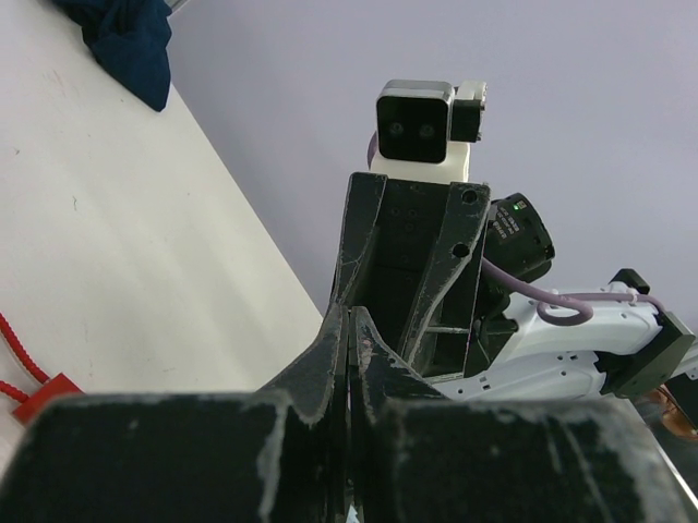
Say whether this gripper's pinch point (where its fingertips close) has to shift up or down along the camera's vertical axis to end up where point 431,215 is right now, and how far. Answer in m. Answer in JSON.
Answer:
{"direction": "up", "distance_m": 0.044}

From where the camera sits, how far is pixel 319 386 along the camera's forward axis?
8.2cm

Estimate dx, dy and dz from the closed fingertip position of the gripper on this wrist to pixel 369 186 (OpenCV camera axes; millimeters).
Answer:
(10, -59, 82)

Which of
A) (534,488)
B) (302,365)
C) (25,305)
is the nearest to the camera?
(534,488)

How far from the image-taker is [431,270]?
198 millimetres

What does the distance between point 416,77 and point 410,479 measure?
0.765m

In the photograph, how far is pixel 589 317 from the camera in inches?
15.26

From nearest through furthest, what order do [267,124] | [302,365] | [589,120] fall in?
[302,365] < [589,120] < [267,124]

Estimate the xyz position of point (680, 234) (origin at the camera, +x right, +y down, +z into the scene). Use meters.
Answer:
(0.536, -0.043, 0.696)

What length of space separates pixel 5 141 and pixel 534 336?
1.602 feet

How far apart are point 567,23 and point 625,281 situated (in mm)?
455

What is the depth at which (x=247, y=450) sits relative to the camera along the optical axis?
0.103ft

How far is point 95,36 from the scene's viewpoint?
0.544 m

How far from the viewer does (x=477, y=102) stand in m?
0.228

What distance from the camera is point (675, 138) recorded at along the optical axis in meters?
0.669

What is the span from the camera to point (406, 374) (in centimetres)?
8.9

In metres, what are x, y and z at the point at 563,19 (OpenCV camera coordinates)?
(0.327, -0.381, 0.663)

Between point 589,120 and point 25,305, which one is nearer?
point 25,305

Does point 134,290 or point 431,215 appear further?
point 134,290

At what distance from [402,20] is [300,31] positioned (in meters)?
0.177

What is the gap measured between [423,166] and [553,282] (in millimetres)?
585

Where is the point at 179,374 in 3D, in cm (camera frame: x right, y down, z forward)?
(-16.4, 10.6, 39.3)

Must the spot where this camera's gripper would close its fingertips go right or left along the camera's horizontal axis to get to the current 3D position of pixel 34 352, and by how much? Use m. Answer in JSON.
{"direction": "left", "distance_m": 0.218}

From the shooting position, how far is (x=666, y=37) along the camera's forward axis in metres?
0.645

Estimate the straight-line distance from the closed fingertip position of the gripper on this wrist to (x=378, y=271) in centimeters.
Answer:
8.5

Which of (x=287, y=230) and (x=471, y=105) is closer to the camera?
(x=471, y=105)

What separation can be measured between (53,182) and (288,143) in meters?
0.443
